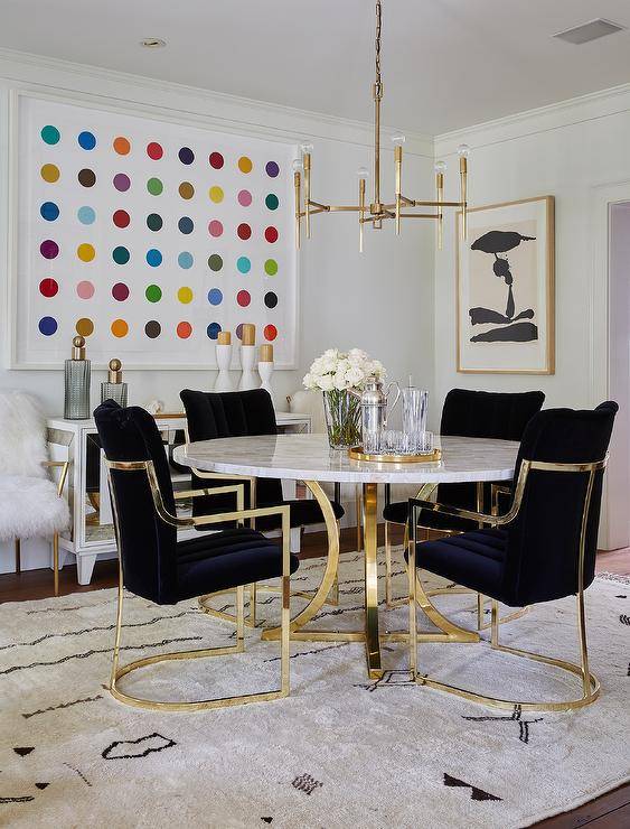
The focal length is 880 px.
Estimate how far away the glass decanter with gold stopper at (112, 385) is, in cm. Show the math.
Endpoints: (118, 358), (118, 404)
Physical span ≈ 23.4 cm
Span in pixels = 404 − 358 = 46 px
Distance from the camera = focal length × physical span / span in pixels = 880 × 23.4 / 46 = 447.7 cm
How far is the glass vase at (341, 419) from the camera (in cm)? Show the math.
Endpoints: (338, 389), (344, 449)
Physical span ≈ 22.9 cm
Span in pixels = √((344 − 338)² + (449 − 389)²) = 60 px
Distance from the camera = focal length × physical span / span in pixels = 880 × 22.9 / 60 = 335.9 cm
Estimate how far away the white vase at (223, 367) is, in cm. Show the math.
Endpoints: (224, 344), (224, 391)
Physical span ≈ 26.6 cm
Span in pixels = 391 − 344 = 47 px
Distance from the camera = focal length × physical span / span in pixels = 880 × 26.6 / 47 = 498.0 cm
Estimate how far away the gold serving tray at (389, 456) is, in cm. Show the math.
Endpoints: (348, 454), (441, 456)
Physical span ≈ 31.3 cm
Span in pixels = √((441 − 348)² + (456 − 454)²) = 93 px
Distance from the camera = focal length × physical span / span in pixels = 880 × 31.3 / 93 = 296.2 cm
